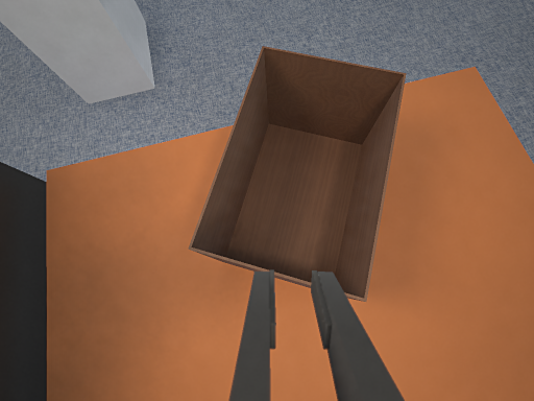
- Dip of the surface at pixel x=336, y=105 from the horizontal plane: 90 deg
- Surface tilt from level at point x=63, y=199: 0 deg
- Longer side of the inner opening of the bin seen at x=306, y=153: 27.9 centimeters
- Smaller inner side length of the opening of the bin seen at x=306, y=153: 18.6 centimeters
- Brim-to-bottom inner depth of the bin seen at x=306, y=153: 18.3 centimeters
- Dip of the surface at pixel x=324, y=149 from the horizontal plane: 0 deg
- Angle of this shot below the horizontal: 73 deg
